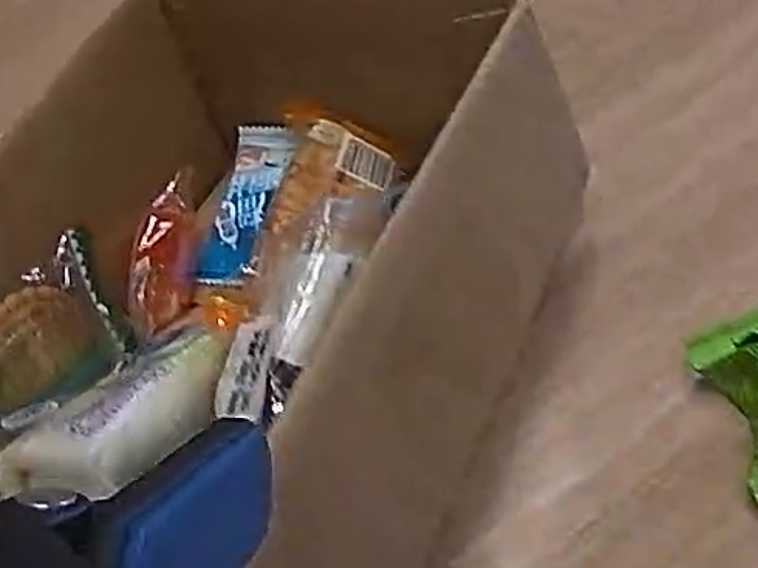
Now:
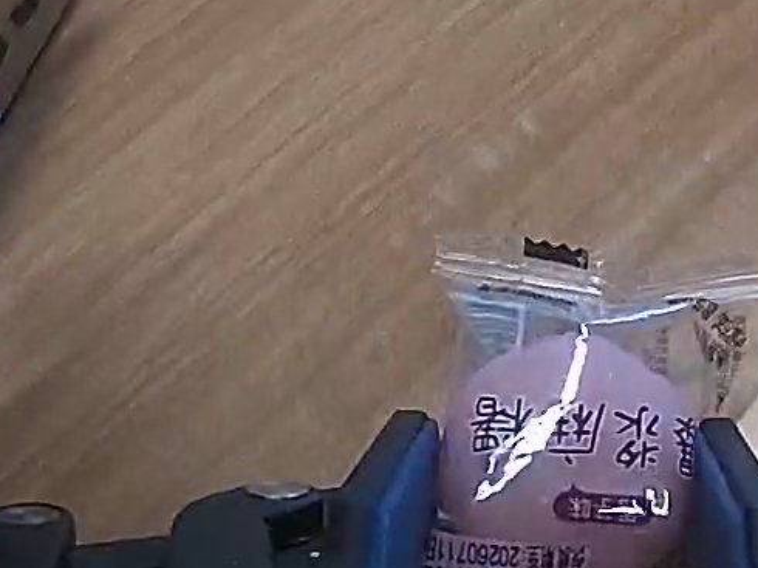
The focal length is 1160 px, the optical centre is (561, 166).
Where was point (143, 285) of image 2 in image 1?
[656, 429]
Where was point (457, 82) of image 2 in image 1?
out of view
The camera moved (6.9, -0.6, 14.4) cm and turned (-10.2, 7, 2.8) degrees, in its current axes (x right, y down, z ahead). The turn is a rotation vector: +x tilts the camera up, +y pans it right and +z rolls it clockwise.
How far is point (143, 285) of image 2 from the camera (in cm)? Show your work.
In image 1: (656, 429)
Lens distortion: too large to triangulate
Estimated depth ~ 21.2 cm
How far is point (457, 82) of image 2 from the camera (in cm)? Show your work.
In image 1: out of view, so can't triangulate
Estimated depth ~ 23.0 cm
